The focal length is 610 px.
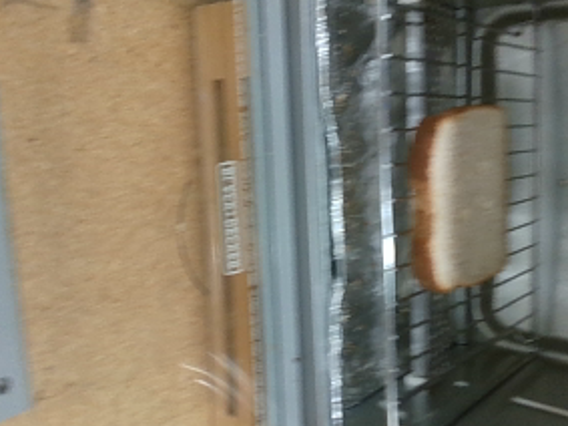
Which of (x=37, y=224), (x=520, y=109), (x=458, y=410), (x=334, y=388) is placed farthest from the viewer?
(x=520, y=109)

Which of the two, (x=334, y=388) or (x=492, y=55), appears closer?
(x=334, y=388)

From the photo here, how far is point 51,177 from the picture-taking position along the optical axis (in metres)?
0.317

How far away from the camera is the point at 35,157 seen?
1.018 feet

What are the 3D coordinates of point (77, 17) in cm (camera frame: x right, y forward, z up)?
(-10.6, 32.2, 10.1)

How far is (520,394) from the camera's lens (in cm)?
41.7

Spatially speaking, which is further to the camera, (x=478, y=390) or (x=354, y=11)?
(x=478, y=390)

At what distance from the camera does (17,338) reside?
24.4 centimetres

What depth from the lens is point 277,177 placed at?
340mm

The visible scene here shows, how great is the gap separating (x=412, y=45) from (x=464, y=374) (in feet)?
0.789

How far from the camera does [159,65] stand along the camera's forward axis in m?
0.361

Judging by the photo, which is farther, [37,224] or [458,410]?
[458,410]

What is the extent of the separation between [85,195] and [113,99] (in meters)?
0.055

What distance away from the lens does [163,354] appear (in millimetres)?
376

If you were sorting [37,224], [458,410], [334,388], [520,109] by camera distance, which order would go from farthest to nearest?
[520,109]
[458,410]
[334,388]
[37,224]

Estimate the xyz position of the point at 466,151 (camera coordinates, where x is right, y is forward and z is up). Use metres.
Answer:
(0.101, 0.338, 0.034)

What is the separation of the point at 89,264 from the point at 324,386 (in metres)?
0.149

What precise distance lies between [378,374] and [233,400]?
105mm

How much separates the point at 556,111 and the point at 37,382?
0.400m

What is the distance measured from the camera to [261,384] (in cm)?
35.8

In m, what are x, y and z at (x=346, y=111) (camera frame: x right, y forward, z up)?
(0.039, 0.382, 0.063)

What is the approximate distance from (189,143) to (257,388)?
15.3 centimetres

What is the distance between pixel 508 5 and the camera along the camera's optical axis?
1.503 feet
